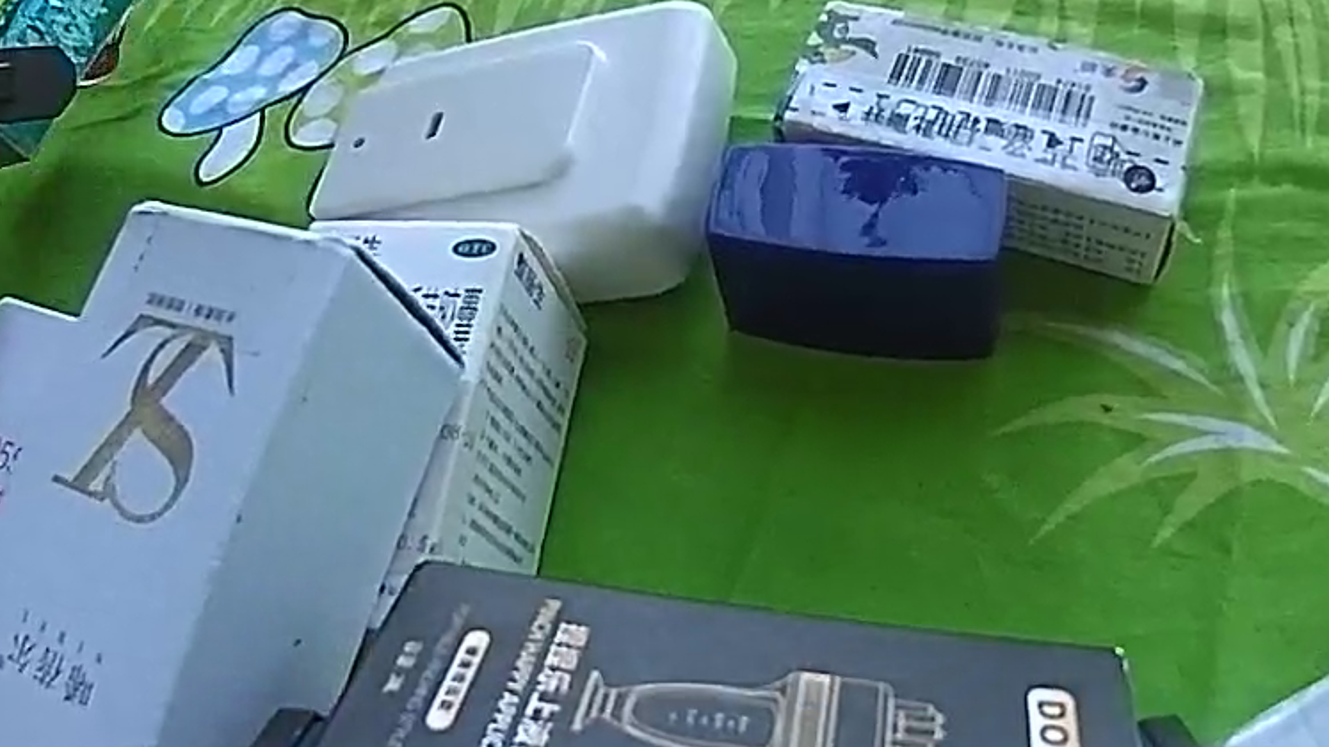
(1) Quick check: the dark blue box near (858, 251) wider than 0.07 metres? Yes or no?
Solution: No.
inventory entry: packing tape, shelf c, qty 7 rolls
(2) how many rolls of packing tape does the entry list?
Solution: it lists 7 rolls of packing tape.
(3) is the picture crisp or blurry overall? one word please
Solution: blurry
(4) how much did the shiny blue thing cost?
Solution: i can't tell its price from a photo.
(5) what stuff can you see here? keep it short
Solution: several boxes, a white plastic object, a patterned green cloth
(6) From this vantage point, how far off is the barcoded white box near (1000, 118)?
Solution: 0.182 metres.
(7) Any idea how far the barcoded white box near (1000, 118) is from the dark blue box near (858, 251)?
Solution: 0.038 metres.
